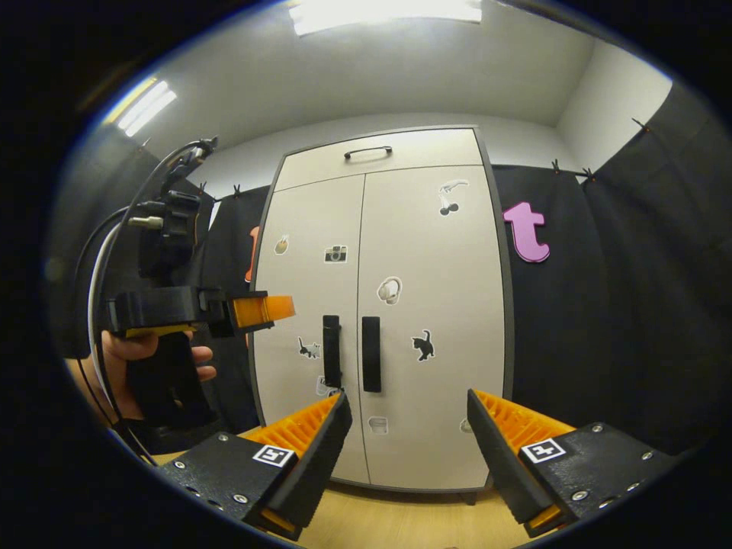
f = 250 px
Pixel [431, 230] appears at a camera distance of 43.1 cm.
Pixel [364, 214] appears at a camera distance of 48.3 cm.
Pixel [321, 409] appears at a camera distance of 12.2 cm.
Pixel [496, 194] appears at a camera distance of 40.8 cm.
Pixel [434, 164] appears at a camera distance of 47.7 cm.
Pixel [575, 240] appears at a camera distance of 75.7 cm.
